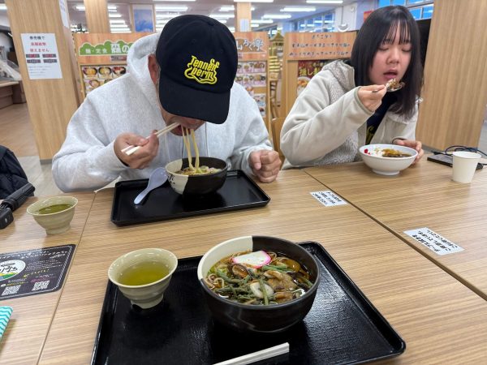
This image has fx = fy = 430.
### Could you tell me how far apart the black baseball cap located at (196, 67) and the dark ceramic bowl located at (259, 312) really are in millimetres?
583

### Could you tell me how far apart point (321, 140) and the black plastic tray located at (183, 205) really are in millimetres?
514

### Could you tell me how far apart the bowl of soba noodles located at (259, 283) and point (145, 272) really are in millimetres?
207

### Could you tell me how far apart point (439, 298) and point (484, 278) really are in millimetres?
112

### Which is further off, the black plastic tray located at (183, 205) or the bowl of soba noodles located at (259, 283)?
black plastic tray

### How far back from the lens is point (484, 278) in millimetres?
766

### Depth order question: does the dark ceramic bowl located at (259, 312) come after the black baseball cap located at (196, 67) going away from the camera? (Y/N)
N.

